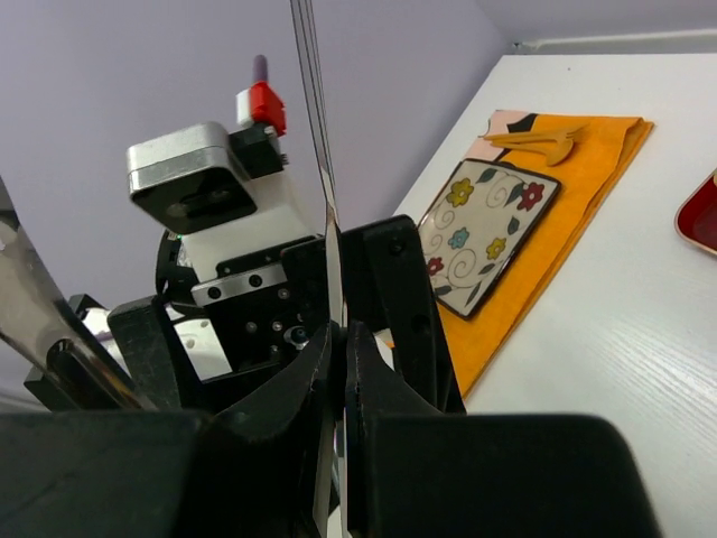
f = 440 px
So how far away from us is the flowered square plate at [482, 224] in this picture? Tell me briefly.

Its depth is about 0.622 m.

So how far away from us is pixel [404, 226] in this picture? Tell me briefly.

Its depth is about 0.183 m.

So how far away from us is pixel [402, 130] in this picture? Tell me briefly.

Its depth is about 0.819 m.

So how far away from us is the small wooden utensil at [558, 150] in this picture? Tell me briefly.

Its depth is about 0.570 m.

